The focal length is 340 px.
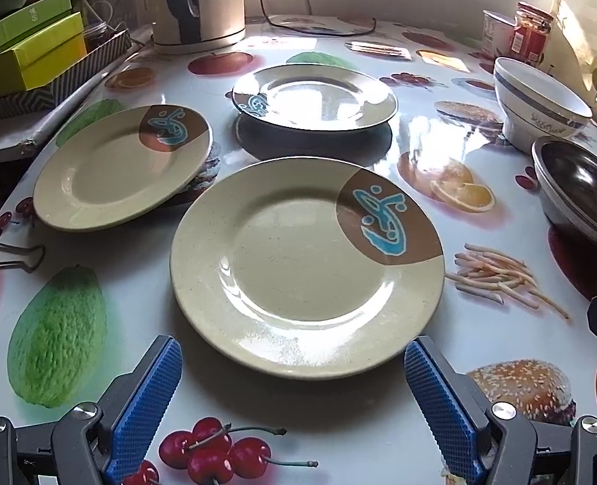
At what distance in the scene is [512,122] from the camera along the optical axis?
0.270 metres

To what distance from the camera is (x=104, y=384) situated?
13.9 cm

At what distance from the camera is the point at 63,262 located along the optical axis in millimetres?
185

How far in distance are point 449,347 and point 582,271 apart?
0.142 metres

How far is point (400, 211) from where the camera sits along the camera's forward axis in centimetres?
20.2

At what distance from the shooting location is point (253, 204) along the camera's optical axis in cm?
21.0

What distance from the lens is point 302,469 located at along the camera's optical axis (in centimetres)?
12.1

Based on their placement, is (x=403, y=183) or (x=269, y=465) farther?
(x=403, y=183)

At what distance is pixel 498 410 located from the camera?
0.221ft

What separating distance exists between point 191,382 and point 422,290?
0.402 feet

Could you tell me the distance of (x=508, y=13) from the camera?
1.760 feet

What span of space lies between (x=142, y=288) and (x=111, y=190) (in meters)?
0.088

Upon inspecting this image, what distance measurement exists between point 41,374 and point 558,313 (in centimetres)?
30.9

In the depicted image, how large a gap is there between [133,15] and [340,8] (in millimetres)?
436

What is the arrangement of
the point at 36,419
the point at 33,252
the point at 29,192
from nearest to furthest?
the point at 36,419, the point at 33,252, the point at 29,192

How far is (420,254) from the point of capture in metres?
0.182

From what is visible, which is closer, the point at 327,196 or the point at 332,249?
the point at 332,249

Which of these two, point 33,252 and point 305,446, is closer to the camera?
point 305,446

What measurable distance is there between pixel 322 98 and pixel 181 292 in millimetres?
227

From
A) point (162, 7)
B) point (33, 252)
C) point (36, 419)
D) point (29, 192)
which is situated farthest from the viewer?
point (162, 7)

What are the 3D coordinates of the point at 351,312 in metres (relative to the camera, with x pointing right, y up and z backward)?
(0.026, -0.035, -0.167)

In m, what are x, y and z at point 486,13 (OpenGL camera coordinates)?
(0.343, 0.419, -0.448)

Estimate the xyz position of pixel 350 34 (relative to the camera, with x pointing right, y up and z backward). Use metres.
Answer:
(0.086, 0.339, -0.478)
